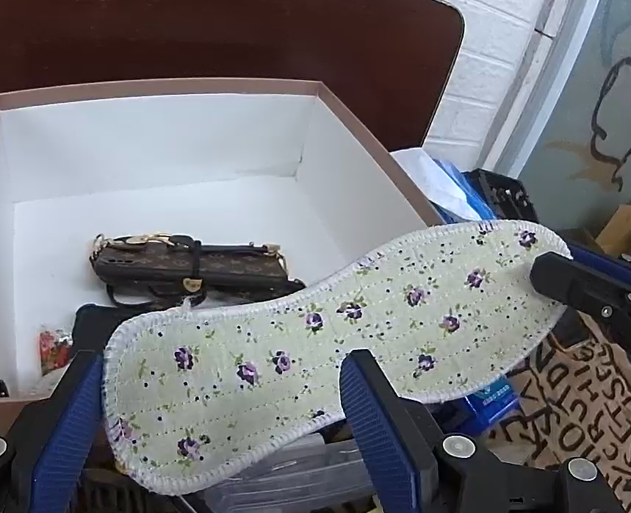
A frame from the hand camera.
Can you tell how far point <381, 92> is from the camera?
Somewhere near 51.7 cm.
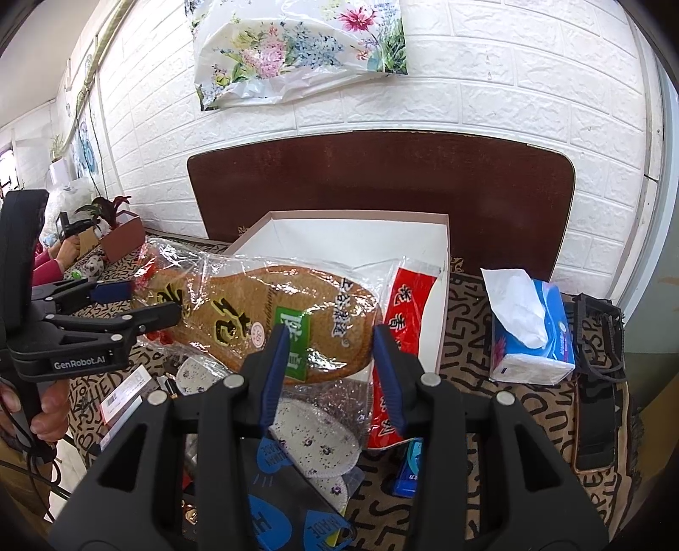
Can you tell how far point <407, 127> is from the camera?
Somewhere near 37.0 cm.
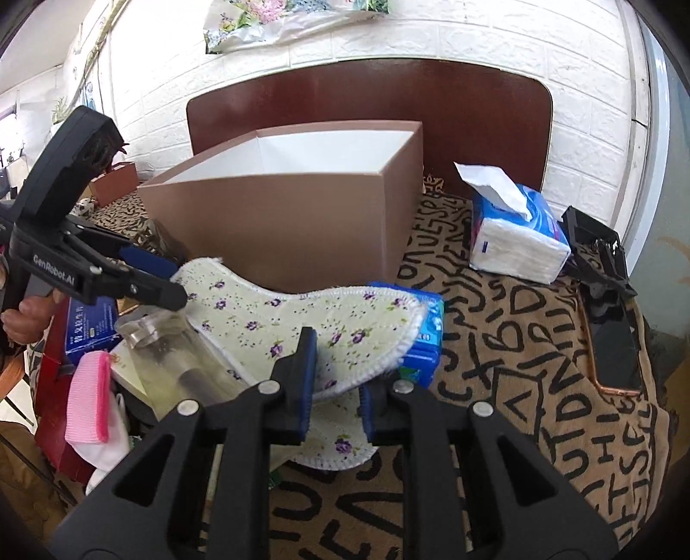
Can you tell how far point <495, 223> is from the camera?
Somewhere near 20.4 cm.
